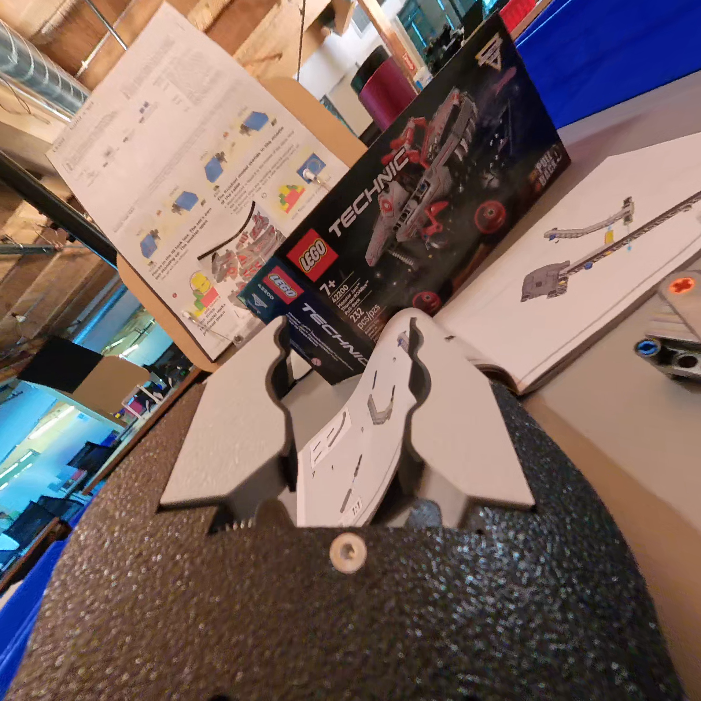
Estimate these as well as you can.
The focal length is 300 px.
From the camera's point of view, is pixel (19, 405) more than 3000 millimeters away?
Yes

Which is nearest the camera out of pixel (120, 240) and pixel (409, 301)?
Pixel (409, 301)

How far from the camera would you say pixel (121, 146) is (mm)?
408 millimeters

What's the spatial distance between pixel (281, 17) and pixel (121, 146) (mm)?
6797 millimeters

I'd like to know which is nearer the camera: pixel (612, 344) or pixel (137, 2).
Pixel (612, 344)

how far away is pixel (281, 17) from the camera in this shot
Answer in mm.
4788 millimeters

